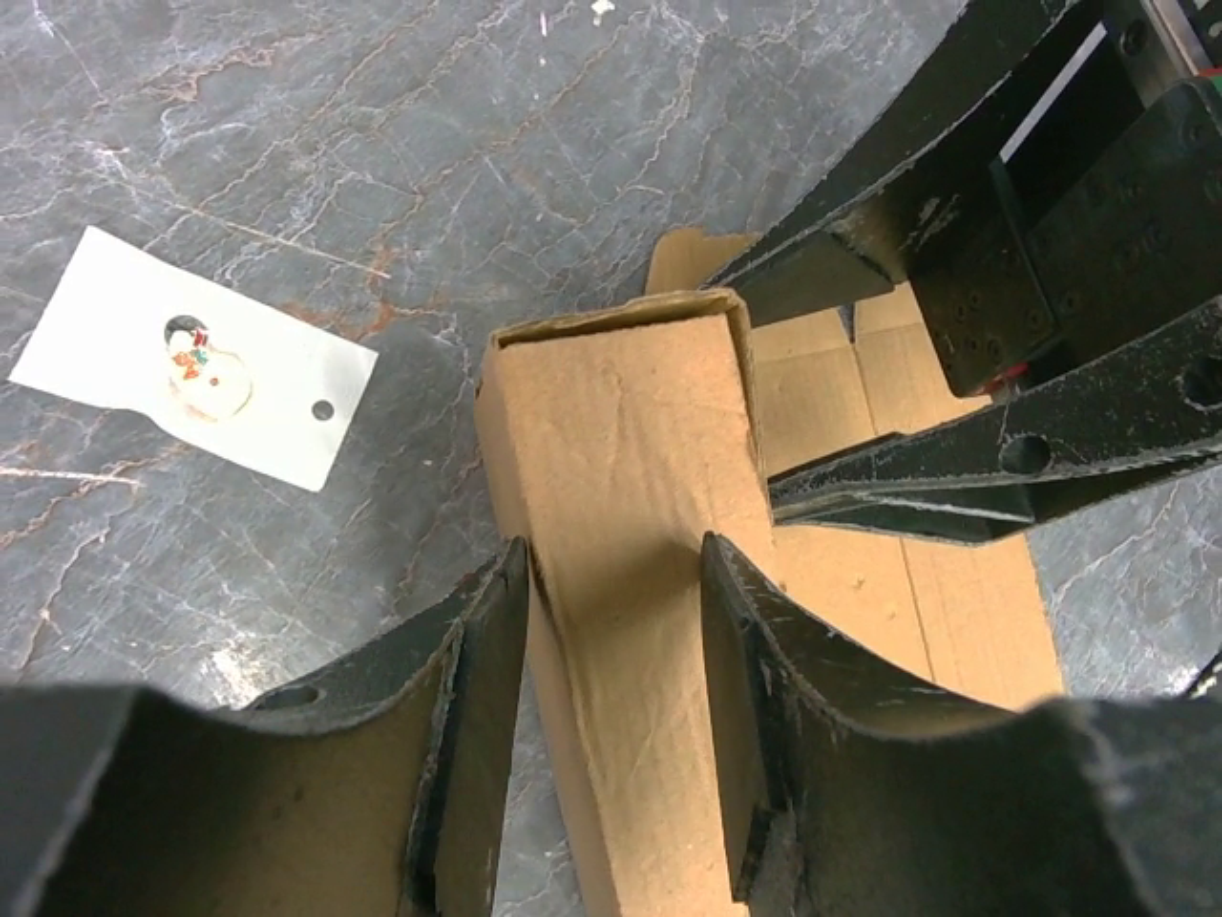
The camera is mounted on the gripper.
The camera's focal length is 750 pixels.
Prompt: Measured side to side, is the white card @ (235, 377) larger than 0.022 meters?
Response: Yes.

